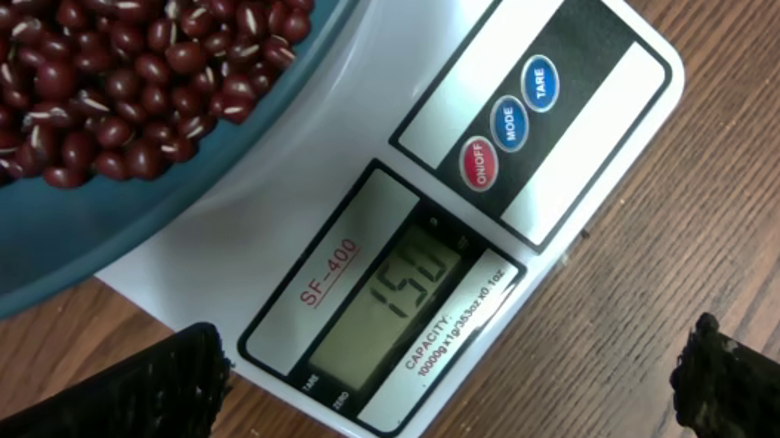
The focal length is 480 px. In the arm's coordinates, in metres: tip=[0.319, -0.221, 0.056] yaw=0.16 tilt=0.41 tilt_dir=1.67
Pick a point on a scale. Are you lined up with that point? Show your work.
Scale: pixel (363, 253)
Going straight down, the gripper lands at: (455, 289)
Gap right in the picture ≈ -0.026 m
Gap up in the picture ≈ 0.011 m
Picture right, in the arm's axes = (cos(yaw), sin(yaw)) = (cos(0.16), sin(0.16)) = (0.987, 0.159)
Picture up, in the arm's axes = (-sin(yaw), cos(yaw)) = (-0.159, 0.987)
Move = gap right × picture right + gap up × picture up = -0.026 × (0.987, 0.159) + 0.011 × (-0.159, 0.987) = (-0.027, 0.007) m
Target = tip + move = (0.319, -0.221) + (-0.027, 0.007) = (0.292, -0.214) m
Length of the move = √((-0.027)² + 0.007²) = 0.028 m
Lined up (within 0.02 m)? 0.028 ≥ 0.02, so no
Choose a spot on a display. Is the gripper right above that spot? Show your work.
Display: pixel (390, 304)
Going straight down, the gripper lands at: (455, 289)
Gap right in the picture ≈ -0.019 m
Gap up in the picture ≈ -0.004 m
Picture right, in the arm's axes = (cos(yaw), sin(yaw)) = (cos(0.16), sin(0.16)) = (0.987, 0.159)
Picture up, in the arm's axes = (-sin(yaw), cos(yaw)) = (-0.159, 0.987)
Move = gap right × picture right + gap up × picture up = -0.019 × (0.987, 0.159) + (-0.004) × (-0.159, 0.987) = (-0.018, -0.007) m
Target = tip + move = (0.319, -0.221) + (-0.018, -0.007) = (0.301, -0.228) m
Length of the move = √((-0.018)² + (-0.007)²) = 0.019 m
Lined up (within 0.02 m)? 0.019 < 0.02, so yes
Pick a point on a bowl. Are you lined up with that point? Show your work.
Bowl: pixel (61, 231)
Going straight down, the gripper lands at: (455, 289)
Gap right in the picture ≈ -0.074 m
Gap up in the picture ≈ 0.024 m
Picture right, in the arm's axes = (cos(yaw), sin(yaw)) = (cos(0.16), sin(0.16)) = (0.987, 0.159)
Picture up, in the arm's axes = (-sin(yaw), cos(yaw)) = (-0.159, 0.987)
Move = gap right × picture right + gap up × picture up = -0.074 × (0.987, 0.159) + 0.024 × (-0.159, 0.987) = (-0.077, 0.012) m
Target = tip + move = (0.319, -0.221) + (-0.077, 0.012) = (0.242, -0.209) m
Length of the move = √((-0.077)² + 0.012²) = 0.078 m
Lined up (within 0.02 m)? 0.078 ≥ 0.02, so no
